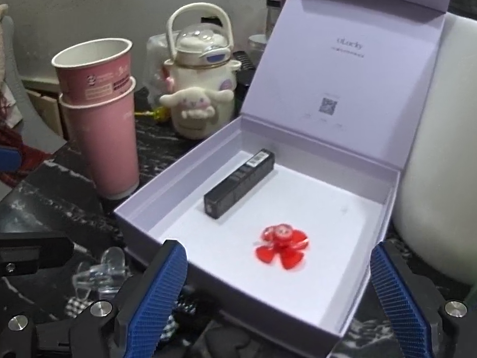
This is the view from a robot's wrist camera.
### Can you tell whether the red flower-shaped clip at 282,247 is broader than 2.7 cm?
yes

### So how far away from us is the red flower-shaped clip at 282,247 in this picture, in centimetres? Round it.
It's 30 cm away.

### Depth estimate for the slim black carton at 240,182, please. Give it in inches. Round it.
14 in.

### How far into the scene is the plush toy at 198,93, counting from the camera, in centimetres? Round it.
Its depth is about 39 cm.

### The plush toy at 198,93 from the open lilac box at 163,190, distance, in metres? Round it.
About 0.14 m apart.

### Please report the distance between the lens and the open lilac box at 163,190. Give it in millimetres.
Its depth is about 316 mm.

